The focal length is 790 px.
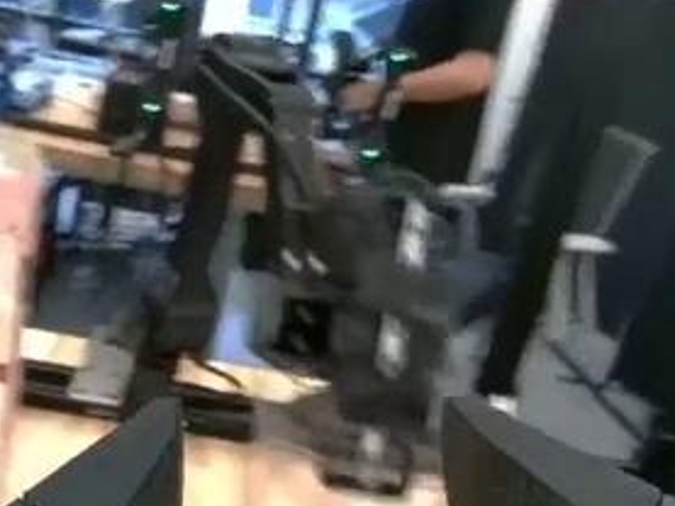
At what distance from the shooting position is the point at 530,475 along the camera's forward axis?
0.081 m

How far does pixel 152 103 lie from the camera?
7.569 feet

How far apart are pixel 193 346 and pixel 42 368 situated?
204 mm

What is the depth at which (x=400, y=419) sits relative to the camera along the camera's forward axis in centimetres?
45.9

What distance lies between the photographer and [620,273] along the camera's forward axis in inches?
151.84

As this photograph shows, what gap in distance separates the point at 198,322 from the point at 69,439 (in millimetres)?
181

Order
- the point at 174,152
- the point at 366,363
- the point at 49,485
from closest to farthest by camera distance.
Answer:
the point at 49,485 < the point at 366,363 < the point at 174,152

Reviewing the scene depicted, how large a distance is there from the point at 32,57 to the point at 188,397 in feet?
10.481

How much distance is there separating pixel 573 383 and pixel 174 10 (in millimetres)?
2583

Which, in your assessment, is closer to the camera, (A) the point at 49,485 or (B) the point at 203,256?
(A) the point at 49,485

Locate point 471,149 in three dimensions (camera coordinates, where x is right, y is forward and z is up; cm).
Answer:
(39.9, 250.7, 31.3)

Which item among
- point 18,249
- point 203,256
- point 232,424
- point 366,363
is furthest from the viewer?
point 232,424

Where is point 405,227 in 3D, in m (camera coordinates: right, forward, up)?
(0.040, 0.493, 0.015)

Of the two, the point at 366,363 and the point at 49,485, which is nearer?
the point at 49,485

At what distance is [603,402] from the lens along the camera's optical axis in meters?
3.802

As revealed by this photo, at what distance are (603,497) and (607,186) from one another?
10.203 ft

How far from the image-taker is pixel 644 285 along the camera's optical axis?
148.92 inches

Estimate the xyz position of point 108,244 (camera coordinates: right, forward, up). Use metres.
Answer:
(-0.995, 3.329, 0.036)

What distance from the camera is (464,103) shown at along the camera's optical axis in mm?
2463

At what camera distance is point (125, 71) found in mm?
2369

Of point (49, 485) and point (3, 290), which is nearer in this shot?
point (49, 485)

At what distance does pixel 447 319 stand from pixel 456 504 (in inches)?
13.63

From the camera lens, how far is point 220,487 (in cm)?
77.1
